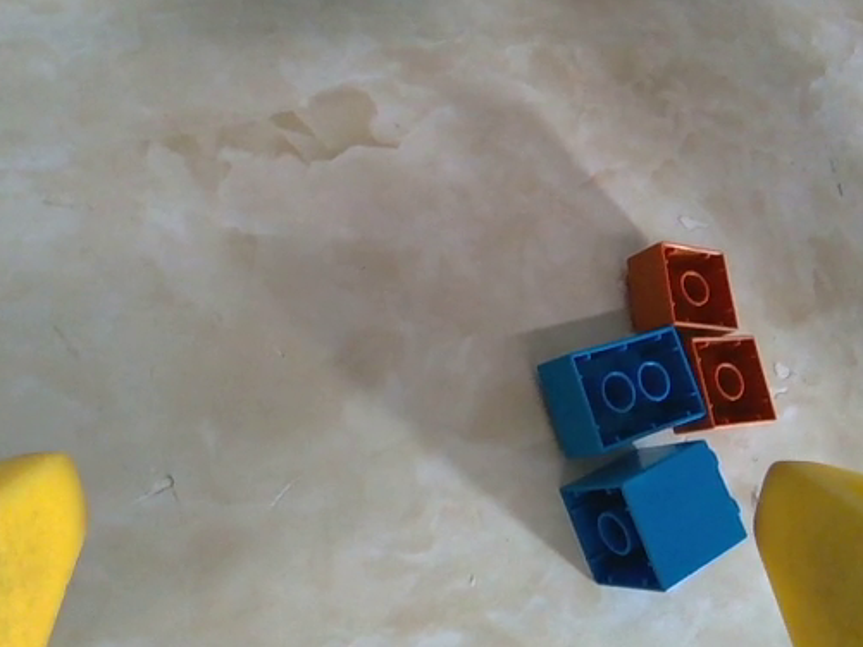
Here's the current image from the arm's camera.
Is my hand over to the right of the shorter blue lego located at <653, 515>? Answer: no
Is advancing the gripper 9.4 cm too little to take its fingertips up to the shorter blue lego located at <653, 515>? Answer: no
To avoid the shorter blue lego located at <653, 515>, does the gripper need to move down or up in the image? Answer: up
